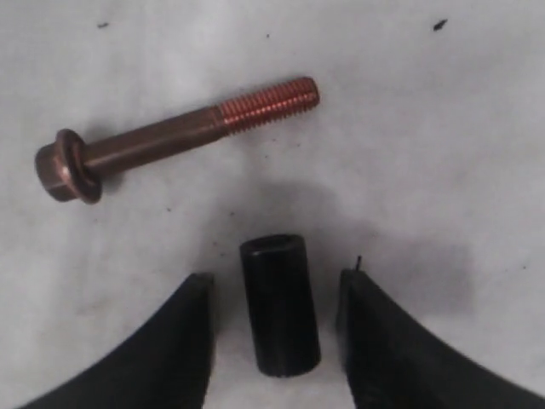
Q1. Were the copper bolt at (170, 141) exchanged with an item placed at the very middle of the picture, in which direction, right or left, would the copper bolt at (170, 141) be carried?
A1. Right

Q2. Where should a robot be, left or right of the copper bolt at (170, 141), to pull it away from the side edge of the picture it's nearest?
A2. Right

